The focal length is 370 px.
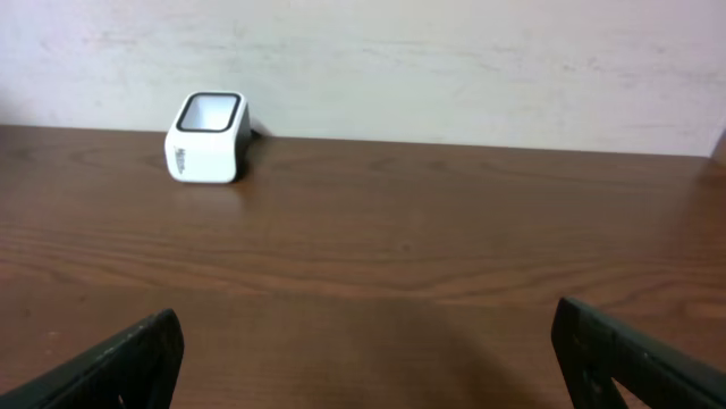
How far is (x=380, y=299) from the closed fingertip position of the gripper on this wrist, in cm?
22.7

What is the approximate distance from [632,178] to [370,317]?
1.496 feet

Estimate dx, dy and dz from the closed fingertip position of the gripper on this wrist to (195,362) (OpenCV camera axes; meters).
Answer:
(-0.117, 0.079, 0.166)

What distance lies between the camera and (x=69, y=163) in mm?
512

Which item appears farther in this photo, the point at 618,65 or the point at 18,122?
the point at 18,122

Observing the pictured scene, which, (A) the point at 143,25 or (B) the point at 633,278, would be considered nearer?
(B) the point at 633,278

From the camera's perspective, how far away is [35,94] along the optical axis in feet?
1.948

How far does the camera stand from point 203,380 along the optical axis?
0.250 m

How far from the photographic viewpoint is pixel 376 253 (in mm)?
367

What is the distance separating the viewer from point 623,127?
57.0cm

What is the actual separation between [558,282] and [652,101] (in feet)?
1.308

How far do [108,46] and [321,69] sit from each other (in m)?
0.323

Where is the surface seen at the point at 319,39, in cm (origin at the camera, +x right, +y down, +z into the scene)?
(-5.8, -23.4, 52.5)

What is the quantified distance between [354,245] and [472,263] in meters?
0.118

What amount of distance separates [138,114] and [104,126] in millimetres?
71

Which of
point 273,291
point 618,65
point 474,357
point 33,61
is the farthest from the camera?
point 33,61

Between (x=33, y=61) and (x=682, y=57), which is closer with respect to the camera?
(x=682, y=57)

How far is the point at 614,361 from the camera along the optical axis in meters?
0.073

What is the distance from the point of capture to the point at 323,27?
516mm

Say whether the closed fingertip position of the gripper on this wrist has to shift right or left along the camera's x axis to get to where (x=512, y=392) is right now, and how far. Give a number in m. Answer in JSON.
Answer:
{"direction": "right", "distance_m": 0.104}

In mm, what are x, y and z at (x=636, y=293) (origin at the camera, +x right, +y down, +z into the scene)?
(251, 82, 330)

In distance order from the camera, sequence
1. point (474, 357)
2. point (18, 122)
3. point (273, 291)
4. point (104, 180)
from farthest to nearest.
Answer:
point (18, 122)
point (104, 180)
point (273, 291)
point (474, 357)

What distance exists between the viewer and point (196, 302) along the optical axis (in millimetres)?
308

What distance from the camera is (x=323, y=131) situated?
1.964ft

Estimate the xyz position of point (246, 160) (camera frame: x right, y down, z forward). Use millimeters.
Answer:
(-164, -61, 534)

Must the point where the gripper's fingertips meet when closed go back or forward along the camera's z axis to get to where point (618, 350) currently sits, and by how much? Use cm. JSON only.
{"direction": "back", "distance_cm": 2.3}

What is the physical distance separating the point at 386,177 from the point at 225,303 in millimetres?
272
